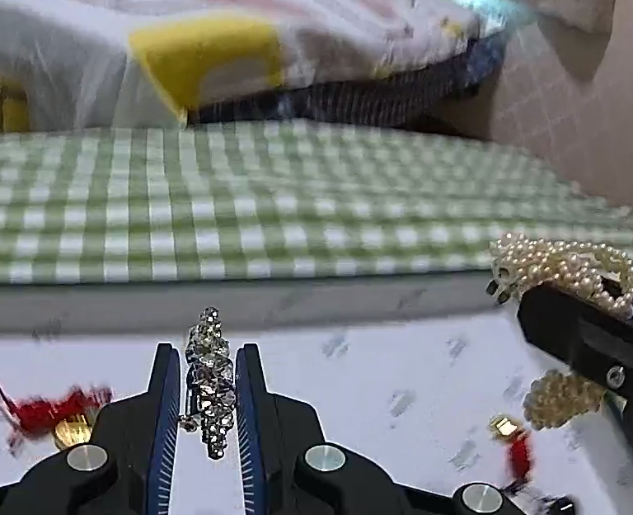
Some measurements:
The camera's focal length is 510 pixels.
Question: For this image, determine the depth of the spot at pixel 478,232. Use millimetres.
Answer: I'd estimate 390 millimetres.

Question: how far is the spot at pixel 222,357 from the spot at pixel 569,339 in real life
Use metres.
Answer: About 0.093 metres.

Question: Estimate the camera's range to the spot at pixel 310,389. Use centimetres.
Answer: Close to 24.3 centimetres.

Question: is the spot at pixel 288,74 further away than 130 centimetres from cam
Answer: no

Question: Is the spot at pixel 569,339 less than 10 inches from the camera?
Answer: yes

